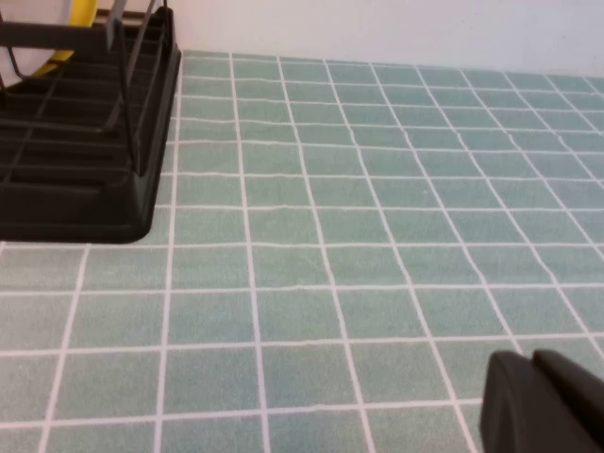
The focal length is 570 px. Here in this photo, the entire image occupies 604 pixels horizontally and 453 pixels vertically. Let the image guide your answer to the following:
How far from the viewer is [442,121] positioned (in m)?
0.495

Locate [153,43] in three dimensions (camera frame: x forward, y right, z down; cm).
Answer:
(46.6, -11.5, -15.4)

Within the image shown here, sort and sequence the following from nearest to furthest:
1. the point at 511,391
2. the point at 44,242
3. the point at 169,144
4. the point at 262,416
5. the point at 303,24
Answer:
the point at 511,391 < the point at 262,416 < the point at 44,242 < the point at 169,144 < the point at 303,24

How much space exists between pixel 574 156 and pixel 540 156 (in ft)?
0.103

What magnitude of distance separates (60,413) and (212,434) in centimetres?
6.8

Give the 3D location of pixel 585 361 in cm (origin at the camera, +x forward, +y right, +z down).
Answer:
(31.4, 15.9, 7.0)

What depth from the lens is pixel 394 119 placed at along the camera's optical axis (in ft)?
1.604

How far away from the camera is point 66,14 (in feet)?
1.325

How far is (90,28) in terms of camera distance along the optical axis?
269 mm

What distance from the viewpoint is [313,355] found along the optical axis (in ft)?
0.971

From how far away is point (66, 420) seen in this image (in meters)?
0.255

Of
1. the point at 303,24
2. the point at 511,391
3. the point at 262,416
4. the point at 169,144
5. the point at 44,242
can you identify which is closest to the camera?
the point at 511,391

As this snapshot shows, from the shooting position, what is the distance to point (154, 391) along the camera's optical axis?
27.0 centimetres

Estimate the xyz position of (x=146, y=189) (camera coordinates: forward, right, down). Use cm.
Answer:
(36.0, -9.3, -2.8)

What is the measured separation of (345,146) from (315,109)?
59 millimetres

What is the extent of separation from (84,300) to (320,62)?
348 mm

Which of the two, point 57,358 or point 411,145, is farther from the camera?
point 411,145

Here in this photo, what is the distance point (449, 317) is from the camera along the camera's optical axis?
326 mm

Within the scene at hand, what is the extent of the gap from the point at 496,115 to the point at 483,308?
0.242 metres

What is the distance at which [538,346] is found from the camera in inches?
12.50

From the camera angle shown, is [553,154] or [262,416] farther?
[553,154]

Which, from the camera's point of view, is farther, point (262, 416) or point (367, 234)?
point (367, 234)

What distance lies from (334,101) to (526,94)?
0.194 m
